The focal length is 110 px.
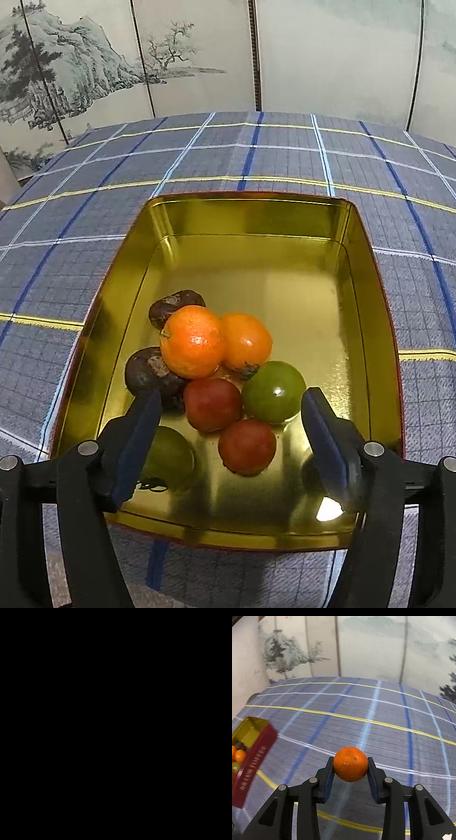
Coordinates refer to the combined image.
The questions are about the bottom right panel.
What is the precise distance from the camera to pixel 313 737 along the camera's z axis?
0.226 metres

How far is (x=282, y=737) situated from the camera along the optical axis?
0.769 feet

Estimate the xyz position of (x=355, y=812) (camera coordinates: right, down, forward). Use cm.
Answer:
(1.5, 12.2, 11.7)

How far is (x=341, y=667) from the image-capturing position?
0.768 meters

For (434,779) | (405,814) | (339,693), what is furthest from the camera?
(339,693)

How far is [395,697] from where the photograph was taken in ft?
1.083

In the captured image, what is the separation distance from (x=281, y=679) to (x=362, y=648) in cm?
130.4

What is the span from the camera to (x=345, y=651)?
0.664 m

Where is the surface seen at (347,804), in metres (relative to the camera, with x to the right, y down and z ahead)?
(0.004, 0.113, 0.128)

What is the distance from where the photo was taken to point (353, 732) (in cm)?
22.7

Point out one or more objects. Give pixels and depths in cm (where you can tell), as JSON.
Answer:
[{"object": "box", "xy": [253, 754]}, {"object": "blue checked cloth", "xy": [385, 728], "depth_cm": 23.0}]

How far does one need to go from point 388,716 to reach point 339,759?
0.682 feet

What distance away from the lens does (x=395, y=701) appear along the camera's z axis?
0.314m

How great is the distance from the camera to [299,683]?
19.74 inches

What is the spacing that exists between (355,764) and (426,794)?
70 mm

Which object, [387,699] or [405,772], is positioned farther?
[387,699]

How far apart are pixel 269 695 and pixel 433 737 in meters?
0.728

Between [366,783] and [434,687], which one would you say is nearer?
[366,783]
